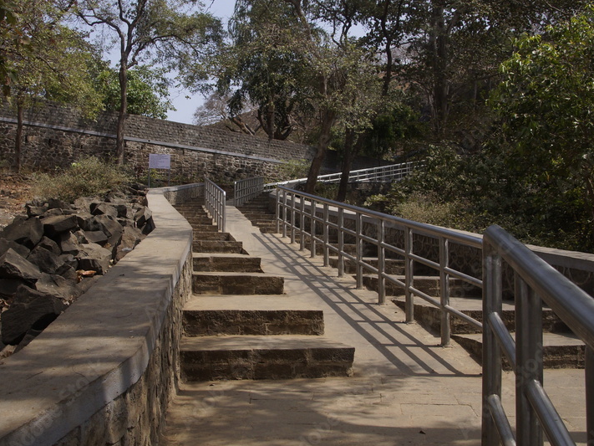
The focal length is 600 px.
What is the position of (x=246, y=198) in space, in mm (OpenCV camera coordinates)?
(-1604, -759, 18844)

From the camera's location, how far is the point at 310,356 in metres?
4.19

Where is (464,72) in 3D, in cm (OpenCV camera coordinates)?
(603, -544, 2212)

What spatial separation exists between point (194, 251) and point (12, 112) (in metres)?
18.1

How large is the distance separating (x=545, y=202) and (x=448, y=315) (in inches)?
200

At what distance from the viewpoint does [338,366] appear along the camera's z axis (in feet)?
13.8

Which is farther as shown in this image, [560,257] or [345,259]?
[345,259]

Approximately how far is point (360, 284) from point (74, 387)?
5.13 m

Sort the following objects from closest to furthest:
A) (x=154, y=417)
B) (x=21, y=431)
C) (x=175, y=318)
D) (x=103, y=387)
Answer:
(x=21, y=431)
(x=103, y=387)
(x=154, y=417)
(x=175, y=318)

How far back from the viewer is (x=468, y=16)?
17107mm

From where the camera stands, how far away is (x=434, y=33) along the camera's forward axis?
22.3 metres

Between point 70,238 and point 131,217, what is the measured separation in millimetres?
2503

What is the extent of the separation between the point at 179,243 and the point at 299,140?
35.8 m

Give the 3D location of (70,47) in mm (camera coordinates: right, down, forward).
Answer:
(-5984, -4637, 15695)

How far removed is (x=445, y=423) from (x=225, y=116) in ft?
129

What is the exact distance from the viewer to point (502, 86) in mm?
8528

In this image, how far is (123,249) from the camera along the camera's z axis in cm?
621

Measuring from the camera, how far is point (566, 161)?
815 cm

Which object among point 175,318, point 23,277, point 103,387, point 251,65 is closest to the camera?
point 103,387

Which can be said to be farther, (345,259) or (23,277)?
(345,259)

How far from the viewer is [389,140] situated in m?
29.8

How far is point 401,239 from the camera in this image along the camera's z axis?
846cm

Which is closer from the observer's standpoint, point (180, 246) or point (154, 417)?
point (154, 417)
